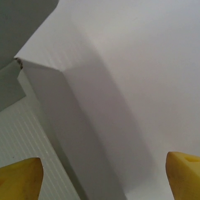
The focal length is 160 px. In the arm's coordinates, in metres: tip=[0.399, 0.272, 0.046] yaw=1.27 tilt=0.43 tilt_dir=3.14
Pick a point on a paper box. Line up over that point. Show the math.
Paper box: pixel (86, 125)
Spot straight below the gripper: (105, 147)
Offset right in the picture ≈ -0.013 m
Offset up in the picture ≈ 0.017 m
Picture right, in the arm's axes = (cos(yaw), sin(yaw)) = (cos(1.27), sin(1.27)) = (0.296, 0.955)
Picture up, in the arm's axes = (-sin(yaw), cos(yaw)) = (-0.955, 0.296)
Move = offset right × picture right + offset up × picture up = -0.013 × (0.296, 0.955) + 0.017 × (-0.955, 0.296) = (-0.020, -0.007) m
New position = tip + move = (0.399, 0.272) + (-0.020, -0.007) = (0.379, 0.265) m
Distance to move = √((-0.020)² + (-0.007)²) = 0.021 m
Lined up to begin with (within 0.02 m)? 0.021 ≥ 0.02, so no
